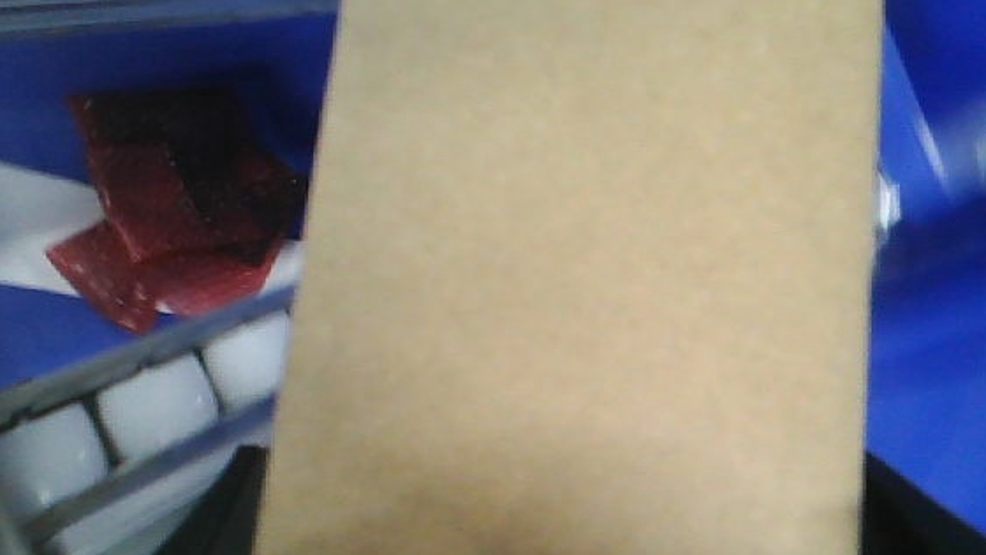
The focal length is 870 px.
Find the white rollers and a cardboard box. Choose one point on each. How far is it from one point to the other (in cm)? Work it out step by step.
White rollers: at (138, 407), depth: about 29.3 cm
Cardboard box: at (587, 275), depth: about 8.7 cm
Gap across the image: about 14.6 cm
Depth gap = 29.3 - 8.7 = 20.6 cm
Straight-line distance = sqrt(gap across the image^2 + depth gap^2) = sqrt(14.6^2 + 20.6^2) = 25.2 cm
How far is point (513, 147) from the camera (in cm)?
8.9
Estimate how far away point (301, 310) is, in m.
0.089
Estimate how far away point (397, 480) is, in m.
0.085
